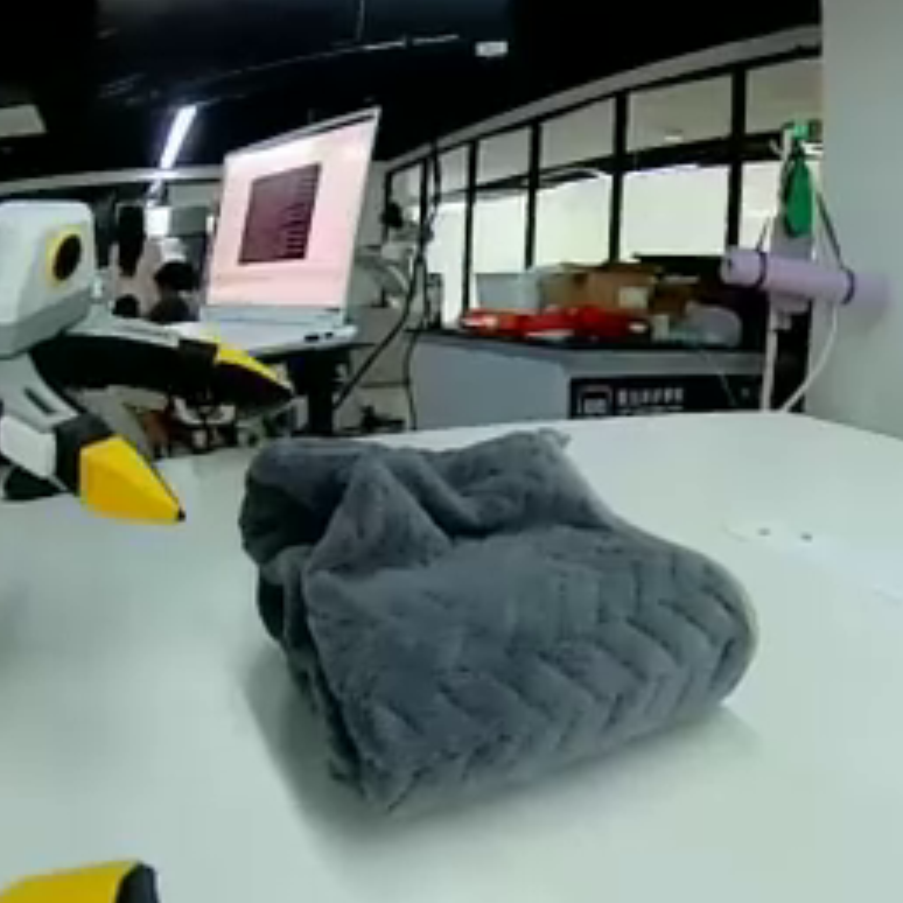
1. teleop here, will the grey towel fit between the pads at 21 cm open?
yes
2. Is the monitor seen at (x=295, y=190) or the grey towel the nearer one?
grey towel
